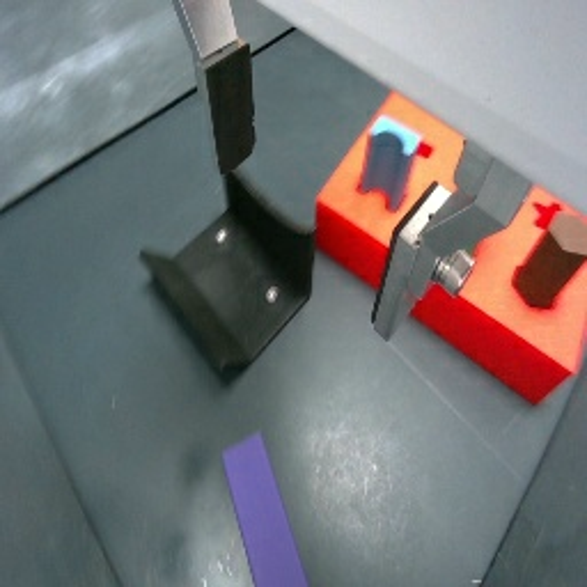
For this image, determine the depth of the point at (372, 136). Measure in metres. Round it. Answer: 0.30
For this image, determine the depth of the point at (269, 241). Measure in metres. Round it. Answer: 0.35
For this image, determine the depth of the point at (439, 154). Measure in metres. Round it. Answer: 0.36
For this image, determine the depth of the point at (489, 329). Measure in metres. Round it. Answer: 0.29
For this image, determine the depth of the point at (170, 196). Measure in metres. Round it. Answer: 0.40
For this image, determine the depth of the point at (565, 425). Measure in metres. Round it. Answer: 0.28
